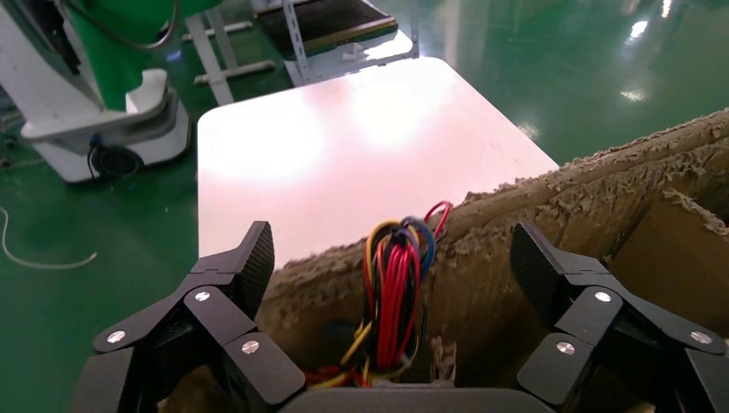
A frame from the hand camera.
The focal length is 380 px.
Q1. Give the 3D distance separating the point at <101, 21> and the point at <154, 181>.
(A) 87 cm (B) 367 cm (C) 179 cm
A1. A

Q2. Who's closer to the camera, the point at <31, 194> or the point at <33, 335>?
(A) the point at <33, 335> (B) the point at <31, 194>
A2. A

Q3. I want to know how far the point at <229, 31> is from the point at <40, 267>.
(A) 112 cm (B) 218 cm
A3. B

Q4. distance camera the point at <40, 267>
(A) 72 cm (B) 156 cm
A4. B

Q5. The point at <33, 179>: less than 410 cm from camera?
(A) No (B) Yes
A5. B

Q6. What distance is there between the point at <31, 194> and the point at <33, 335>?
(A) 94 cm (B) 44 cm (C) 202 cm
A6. A

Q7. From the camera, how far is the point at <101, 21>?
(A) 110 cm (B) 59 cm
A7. A

